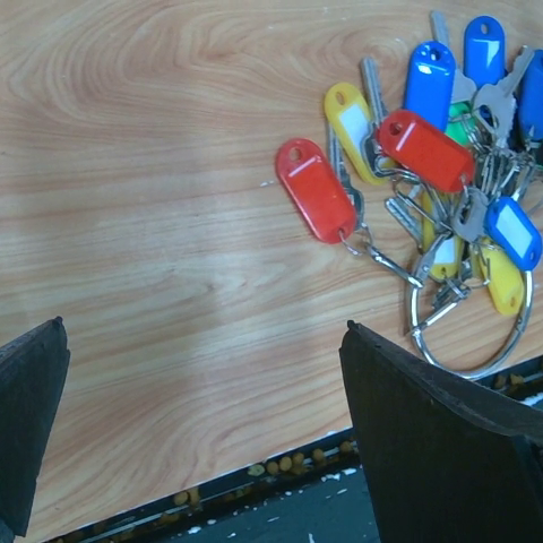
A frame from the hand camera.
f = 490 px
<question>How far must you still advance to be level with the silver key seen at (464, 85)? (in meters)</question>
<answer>0.138 meters</answer>
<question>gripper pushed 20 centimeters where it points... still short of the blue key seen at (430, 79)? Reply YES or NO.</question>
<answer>NO</answer>
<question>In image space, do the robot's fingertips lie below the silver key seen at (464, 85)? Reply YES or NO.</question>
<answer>YES</answer>
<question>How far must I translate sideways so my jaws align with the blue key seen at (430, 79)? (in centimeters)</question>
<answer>10.3 centimeters right</answer>
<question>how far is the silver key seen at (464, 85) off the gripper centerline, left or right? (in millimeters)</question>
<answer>124 millimeters right</answer>
